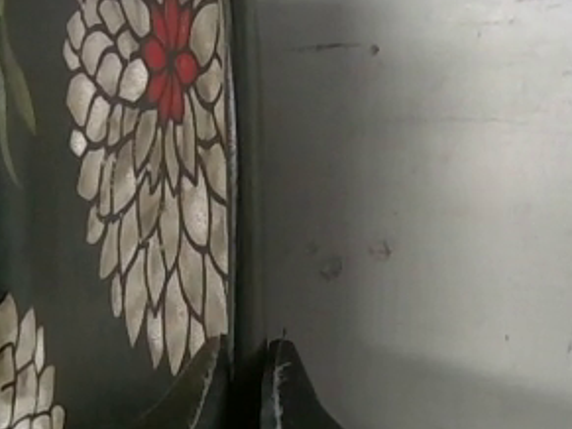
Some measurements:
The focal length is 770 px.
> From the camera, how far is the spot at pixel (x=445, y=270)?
I'd say 18.0cm.
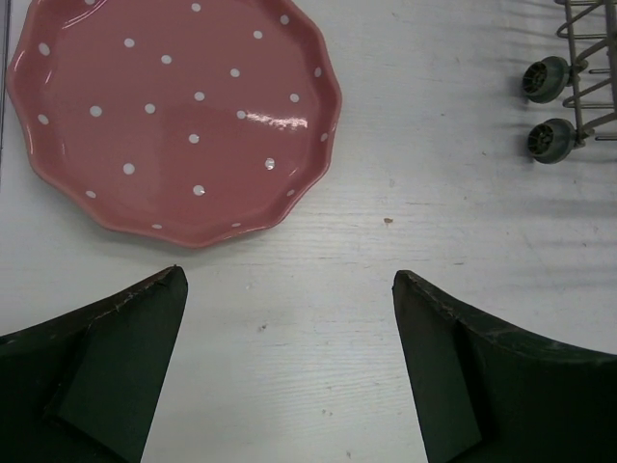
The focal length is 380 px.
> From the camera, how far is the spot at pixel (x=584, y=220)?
I'd say 32.8cm.
